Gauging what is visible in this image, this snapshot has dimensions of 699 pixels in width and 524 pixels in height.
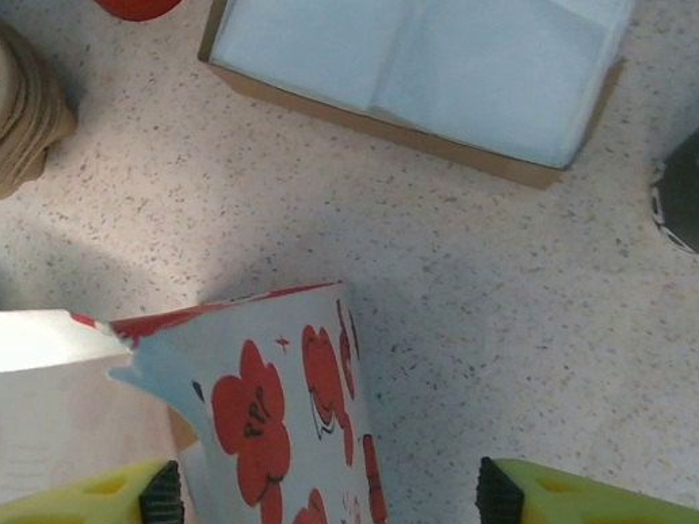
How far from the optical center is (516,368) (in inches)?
12.49

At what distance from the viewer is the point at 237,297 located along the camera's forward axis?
34.8cm

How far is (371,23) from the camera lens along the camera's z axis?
0.290 meters

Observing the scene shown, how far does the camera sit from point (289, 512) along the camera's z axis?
138mm

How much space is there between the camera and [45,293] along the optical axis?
374mm

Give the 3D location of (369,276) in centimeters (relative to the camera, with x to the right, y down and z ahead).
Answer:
(1.2, 1.0, 33.4)

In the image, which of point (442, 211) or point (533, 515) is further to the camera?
point (442, 211)

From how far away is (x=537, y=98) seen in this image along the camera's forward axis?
27.4cm

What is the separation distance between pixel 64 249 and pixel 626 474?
15.49 inches

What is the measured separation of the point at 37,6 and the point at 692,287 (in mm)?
470

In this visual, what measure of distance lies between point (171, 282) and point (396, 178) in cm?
16.6

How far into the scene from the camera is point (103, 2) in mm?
341

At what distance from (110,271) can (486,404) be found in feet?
0.876

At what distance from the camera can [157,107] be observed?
1.183 feet

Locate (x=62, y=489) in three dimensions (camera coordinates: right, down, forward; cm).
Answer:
(-4.2, 3.3, 7.4)

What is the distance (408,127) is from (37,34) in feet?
0.958

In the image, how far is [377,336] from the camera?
33.2 cm

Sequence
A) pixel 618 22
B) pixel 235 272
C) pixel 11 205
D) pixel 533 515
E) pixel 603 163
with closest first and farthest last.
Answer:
pixel 533 515 → pixel 618 22 → pixel 603 163 → pixel 235 272 → pixel 11 205

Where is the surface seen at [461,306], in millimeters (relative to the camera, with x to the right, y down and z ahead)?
(67, 27, 324)

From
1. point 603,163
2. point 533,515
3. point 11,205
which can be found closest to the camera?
point 533,515

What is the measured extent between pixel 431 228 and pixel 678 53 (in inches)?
6.44

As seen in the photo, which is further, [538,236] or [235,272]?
[235,272]

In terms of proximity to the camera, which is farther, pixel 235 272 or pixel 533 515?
pixel 235 272
